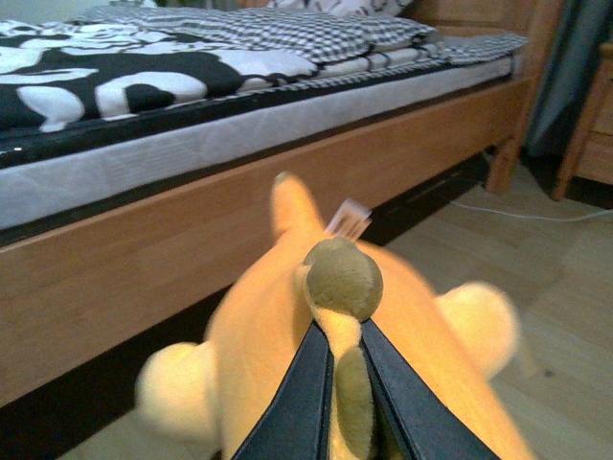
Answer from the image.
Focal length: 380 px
What's the distance to the spot at pixel column 190, row 136 from the camera position? Roughly is fine.
Answer:
Depth: 18 inches.
What distance is there between the spot at pixel column 263, row 69 and the spot at pixel column 64, row 354? Roughly is fine.
Answer:
Looks like 18 inches.
Tell me if the spot at pixel column 64, row 354 is nearer to the camera than 40 inches. (yes/no)
Answer:
Yes
camera distance: the spot at pixel column 263, row 69 less than the spot at pixel column 272, row 417? (yes/no)
Answer:
No
